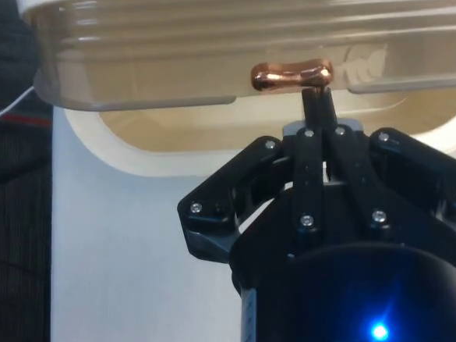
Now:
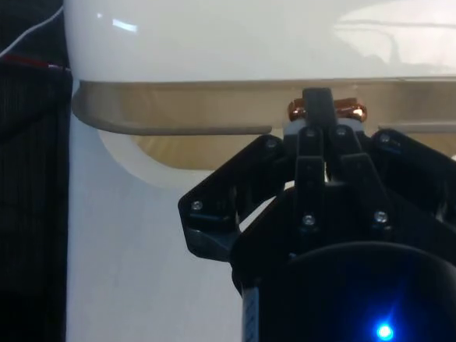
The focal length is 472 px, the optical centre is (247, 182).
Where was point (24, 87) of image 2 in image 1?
[26, 144]
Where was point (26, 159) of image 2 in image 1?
[28, 218]
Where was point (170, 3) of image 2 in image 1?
out of view
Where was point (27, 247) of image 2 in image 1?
[28, 310]
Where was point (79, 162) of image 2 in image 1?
[61, 178]
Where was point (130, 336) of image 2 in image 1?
out of view
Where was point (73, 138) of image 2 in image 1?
[55, 152]
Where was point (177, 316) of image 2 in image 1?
out of view
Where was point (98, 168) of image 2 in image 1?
[81, 183]
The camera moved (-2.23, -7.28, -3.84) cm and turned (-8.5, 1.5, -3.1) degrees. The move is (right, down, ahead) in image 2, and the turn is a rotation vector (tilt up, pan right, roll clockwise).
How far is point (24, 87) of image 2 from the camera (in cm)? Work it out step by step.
Same point in image 1: (26, 144)
Lens distortion: small
Corrected for the turn = (26, 144) rotated by (8.5, -1.5, 3.1) degrees = (9, 58)
Disparity in y = 58 - 87 = -29 px
Pixels from centre = 58 - 182 = -124 px
Depth = (focal length × move down - pixels from centre × move ahead) / disparity = (472 × (-7.28) - (-124) × (-3.84)) / (-29) = (-3436.16 - 476.16) / (-29) = -3912.32 / (-29) = 134.9 cm
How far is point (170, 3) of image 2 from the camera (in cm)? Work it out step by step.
Same point in image 1: out of view, so can't triangulate
Depth by eye ≈ 24.0 cm
